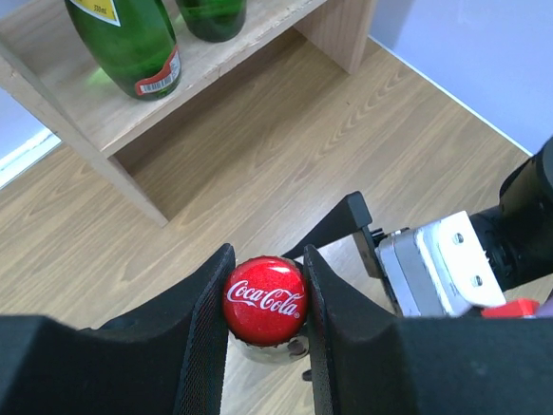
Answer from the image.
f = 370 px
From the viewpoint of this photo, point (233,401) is 45.4 cm away.
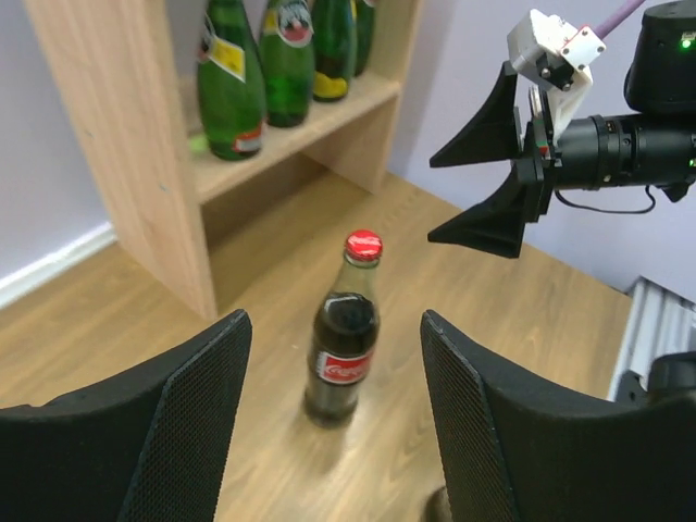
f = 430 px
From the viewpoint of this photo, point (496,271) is 70.3 cm away.
